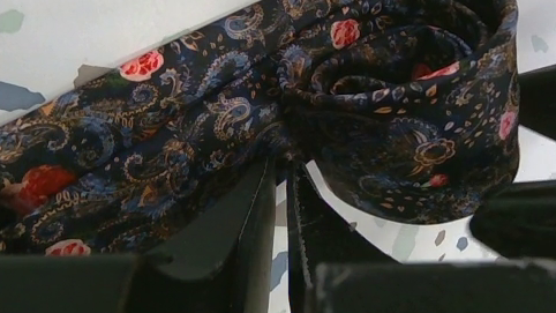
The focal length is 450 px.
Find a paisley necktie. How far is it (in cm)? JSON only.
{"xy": [373, 72], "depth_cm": 14.6}
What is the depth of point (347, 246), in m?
0.079
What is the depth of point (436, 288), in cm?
3.3
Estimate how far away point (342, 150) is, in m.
0.120
